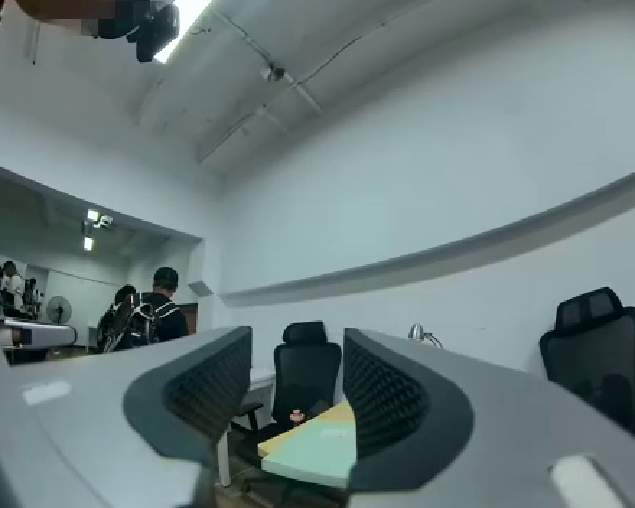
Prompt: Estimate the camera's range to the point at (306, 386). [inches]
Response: I'd say 55.3 inches.

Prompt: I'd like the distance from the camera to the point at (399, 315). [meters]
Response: Roughly 1.349 meters.

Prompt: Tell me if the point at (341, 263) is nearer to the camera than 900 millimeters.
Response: nope

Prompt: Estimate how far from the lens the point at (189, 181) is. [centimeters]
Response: Its depth is about 228.6 centimeters.

